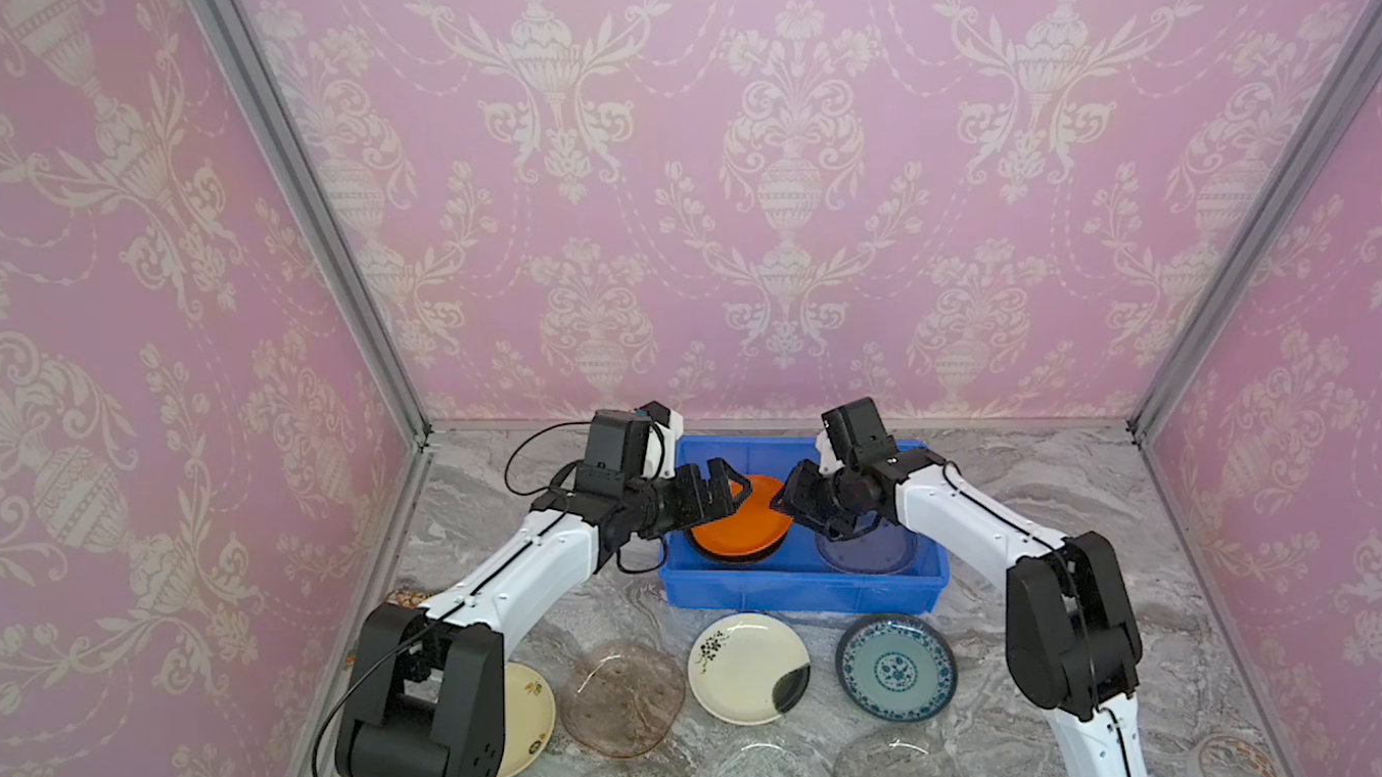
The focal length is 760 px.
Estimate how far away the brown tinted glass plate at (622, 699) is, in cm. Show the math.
Real size ≈ 14.5 cm
Edges: (579, 742), (665, 656)
Size in pixels = sqrt((665 - 579)^2 + (742 - 656)^2) = 122 px
Distance from the camera = focal length * real size / size in pixels = 760 * 14.5 / 122 = 90.3 cm
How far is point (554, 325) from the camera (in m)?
1.126
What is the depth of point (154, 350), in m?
0.722
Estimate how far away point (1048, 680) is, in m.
0.612
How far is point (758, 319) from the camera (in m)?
1.116
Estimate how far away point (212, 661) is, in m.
0.801
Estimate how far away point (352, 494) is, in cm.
108.8
